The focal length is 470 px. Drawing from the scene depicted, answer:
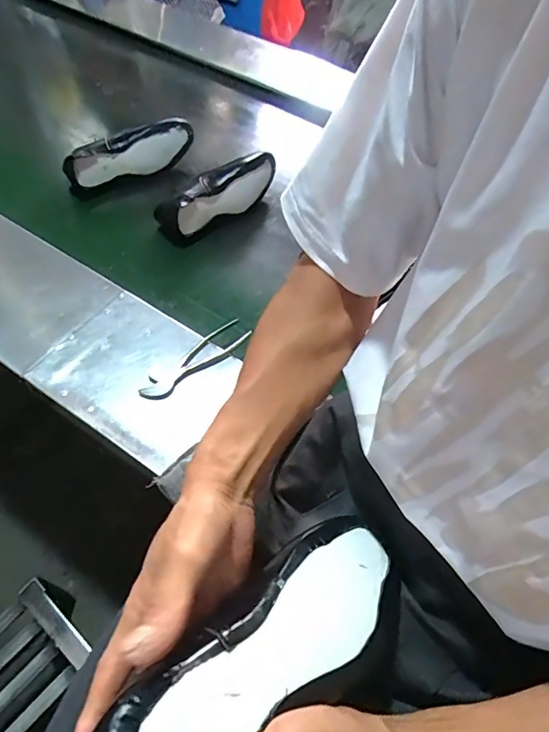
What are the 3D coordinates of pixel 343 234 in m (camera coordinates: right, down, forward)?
(0.055, -0.104, 0.377)

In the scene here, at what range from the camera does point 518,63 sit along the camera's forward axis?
8.74 inches

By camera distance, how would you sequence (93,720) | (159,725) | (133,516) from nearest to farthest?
(159,725)
(93,720)
(133,516)

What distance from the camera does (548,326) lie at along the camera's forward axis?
237 millimetres

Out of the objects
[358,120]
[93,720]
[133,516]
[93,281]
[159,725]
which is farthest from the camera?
[133,516]

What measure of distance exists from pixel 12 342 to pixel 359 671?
0.664 metres

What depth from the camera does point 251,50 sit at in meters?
1.506

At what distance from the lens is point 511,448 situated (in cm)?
27.5

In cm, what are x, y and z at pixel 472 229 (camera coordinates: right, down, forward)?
(10.8, -7.5, 26.3)

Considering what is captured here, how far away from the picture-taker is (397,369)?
0.328m

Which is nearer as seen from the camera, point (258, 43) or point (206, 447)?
point (206, 447)

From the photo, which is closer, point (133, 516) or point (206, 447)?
point (206, 447)

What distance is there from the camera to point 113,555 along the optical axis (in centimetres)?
121.4

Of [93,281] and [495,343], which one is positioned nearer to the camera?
[495,343]

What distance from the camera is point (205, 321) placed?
2.544ft

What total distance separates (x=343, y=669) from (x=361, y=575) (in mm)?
73

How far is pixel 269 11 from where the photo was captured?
240.8 cm

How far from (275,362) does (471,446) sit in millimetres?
159

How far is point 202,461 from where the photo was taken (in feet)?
1.145

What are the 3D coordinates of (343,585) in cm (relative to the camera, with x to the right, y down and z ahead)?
(5.1, 16.3, 34.2)

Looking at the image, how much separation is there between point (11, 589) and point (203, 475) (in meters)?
1.180

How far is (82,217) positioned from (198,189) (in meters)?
0.271

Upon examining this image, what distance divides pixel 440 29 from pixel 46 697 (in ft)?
3.589
